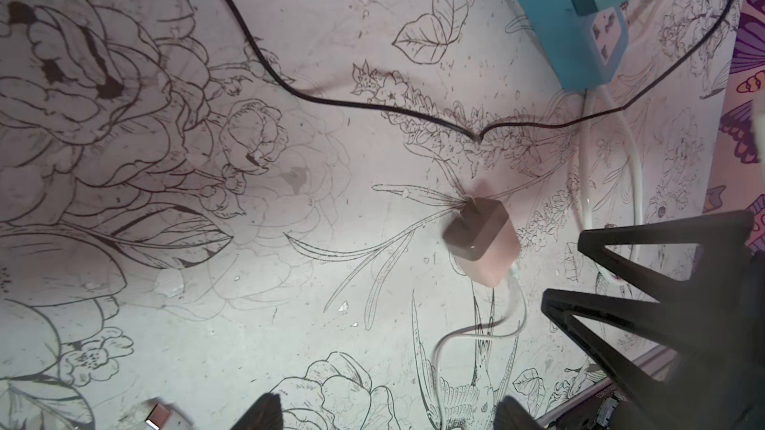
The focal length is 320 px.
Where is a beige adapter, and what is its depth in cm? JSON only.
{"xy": [480, 236], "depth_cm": 20.8}
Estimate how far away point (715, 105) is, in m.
0.47
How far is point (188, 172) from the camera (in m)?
0.14
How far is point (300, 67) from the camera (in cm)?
15.8
